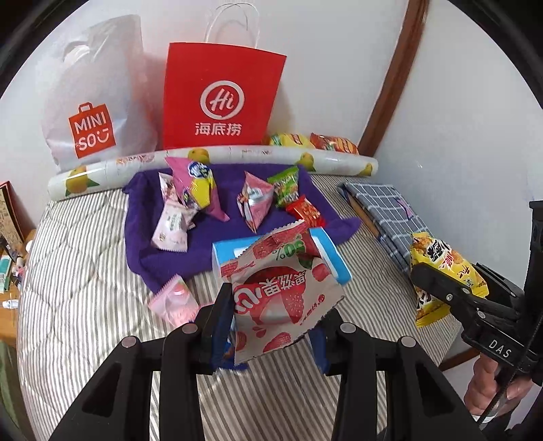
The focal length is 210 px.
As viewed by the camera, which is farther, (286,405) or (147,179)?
(147,179)

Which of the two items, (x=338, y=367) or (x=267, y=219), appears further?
(x=267, y=219)

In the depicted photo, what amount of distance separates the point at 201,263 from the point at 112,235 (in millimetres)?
165

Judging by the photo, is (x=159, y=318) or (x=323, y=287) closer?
(x=323, y=287)

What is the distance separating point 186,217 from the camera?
282mm

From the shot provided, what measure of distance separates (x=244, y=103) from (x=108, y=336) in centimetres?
44.7

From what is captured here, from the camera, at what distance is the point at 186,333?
0.240ft

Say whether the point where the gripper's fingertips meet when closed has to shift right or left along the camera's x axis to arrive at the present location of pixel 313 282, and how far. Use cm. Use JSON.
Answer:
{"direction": "right", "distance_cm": 2.3}

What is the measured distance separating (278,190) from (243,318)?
12.26 inches

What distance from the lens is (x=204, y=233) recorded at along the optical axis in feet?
1.000

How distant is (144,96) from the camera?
279mm

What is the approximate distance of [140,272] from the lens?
20.5cm

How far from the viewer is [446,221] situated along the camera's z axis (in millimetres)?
485

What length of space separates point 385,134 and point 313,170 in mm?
419

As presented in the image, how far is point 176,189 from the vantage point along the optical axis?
289mm

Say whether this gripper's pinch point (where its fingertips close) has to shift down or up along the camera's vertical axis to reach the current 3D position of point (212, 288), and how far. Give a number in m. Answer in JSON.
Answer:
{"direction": "down", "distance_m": 0.033}

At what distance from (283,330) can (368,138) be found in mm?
807

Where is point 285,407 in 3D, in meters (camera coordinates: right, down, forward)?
(0.019, 0.189, 0.172)

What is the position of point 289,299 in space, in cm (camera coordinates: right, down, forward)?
(1.1, 3.1, 9.9)

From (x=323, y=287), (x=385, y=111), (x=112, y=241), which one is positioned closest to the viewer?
(x=323, y=287)

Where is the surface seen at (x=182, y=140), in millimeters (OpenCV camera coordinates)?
(-175, -194, 370)

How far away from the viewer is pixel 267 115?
0.396 metres

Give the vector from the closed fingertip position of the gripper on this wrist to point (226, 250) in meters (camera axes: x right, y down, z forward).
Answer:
(-0.046, -0.018, 0.096)

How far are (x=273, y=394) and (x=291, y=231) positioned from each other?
0.186 meters

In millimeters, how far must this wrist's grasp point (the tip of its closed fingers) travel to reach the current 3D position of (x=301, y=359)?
148

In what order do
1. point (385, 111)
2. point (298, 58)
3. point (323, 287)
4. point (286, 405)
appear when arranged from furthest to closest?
point (385, 111) → point (298, 58) → point (286, 405) → point (323, 287)

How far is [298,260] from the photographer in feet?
0.361
